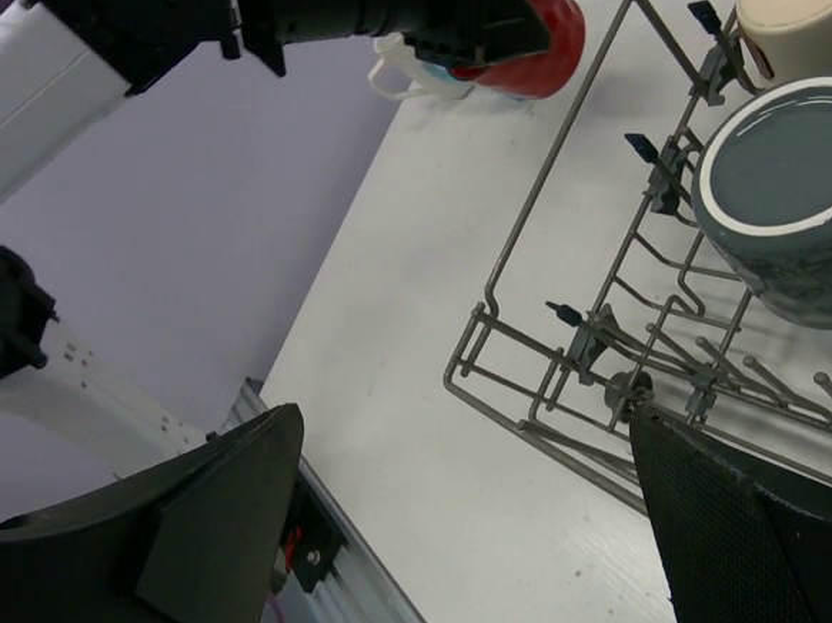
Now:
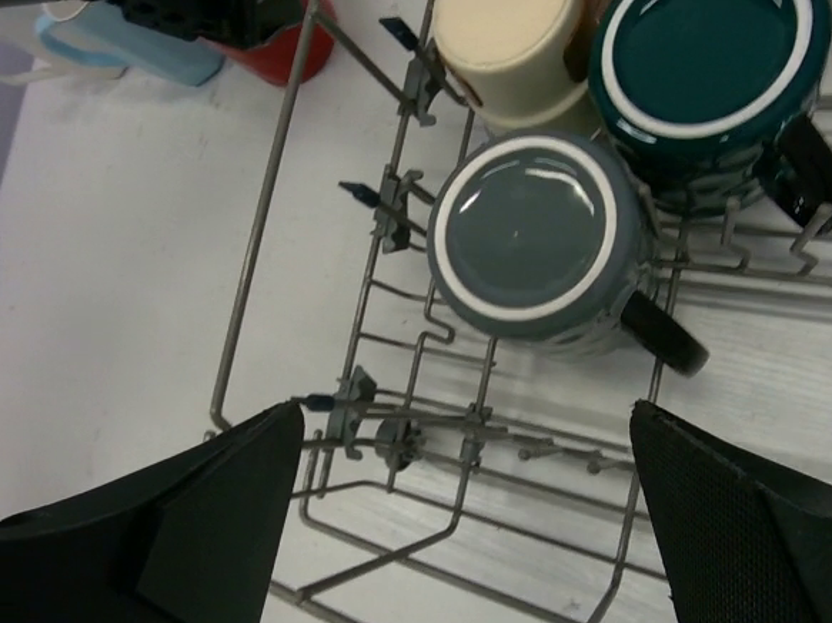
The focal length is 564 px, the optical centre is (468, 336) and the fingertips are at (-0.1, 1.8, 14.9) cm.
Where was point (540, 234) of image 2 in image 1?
[808, 161]
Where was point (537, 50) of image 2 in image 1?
out of view
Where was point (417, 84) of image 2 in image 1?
[713, 67]
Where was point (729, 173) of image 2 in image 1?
out of view
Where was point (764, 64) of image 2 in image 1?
out of view
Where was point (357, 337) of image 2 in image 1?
[612, 279]
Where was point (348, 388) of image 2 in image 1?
[595, 320]
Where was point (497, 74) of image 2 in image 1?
[791, 34]
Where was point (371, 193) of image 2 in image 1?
[651, 147]
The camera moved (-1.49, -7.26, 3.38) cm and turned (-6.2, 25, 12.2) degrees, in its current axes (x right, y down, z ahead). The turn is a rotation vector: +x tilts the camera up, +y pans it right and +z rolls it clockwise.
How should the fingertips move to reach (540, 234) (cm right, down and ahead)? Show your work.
Match in image 1: (808, 161)
Lens distortion: small
Corrected for the turn = (808, 161) rotated by (6.2, -25, -12.2) degrees = (492, 81)
Shift in y = 81 - 234 = -153 px
Pixels from centre = 81 - 336 = -255 px
Depth = (focal length * move down - pixels from centre * move ahead) / shift = (564 * (-7.26) - (-255) * 3.38) / (-153) = (-4094.64 - (-861.9)) / (-153) = -3232.74 / (-153) = 21.1 cm
Right of the camera = (x - centre x) * depth / focal length = (540 - 468) * 21.1 / 564 = 2.7 cm
Down from the camera = (y - centre y) * depth / focal length = (234 - 336) * 21.1 / 564 = -3.8 cm
From the fingertips = (right, down, depth) - fingertips = (2.7, -3.8, 21.1) - (-0.1, 1.8, 14.9) = (2.8, -5.6, 6.2) cm
Between the fingers? no
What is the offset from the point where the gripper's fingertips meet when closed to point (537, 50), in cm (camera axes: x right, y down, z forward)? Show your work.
Match in image 1: out of view, so can't triangulate
Depth ~ 22.6 cm
Right of the camera = (x - centre x) * depth / focal length = (537 - 468) * 22.6 / 564 = 2.8 cm
Down from the camera = (y - centre y) * depth / focal length = (50 - 336) * 22.6 / 564 = -11.5 cm
From the fingertips = (right, down, depth) - fingertips = (2.8, -11.5, 22.6) - (-0.1, 1.8, 14.9) = (2.9, -13.3, 7.7) cm
Between the fingers? no
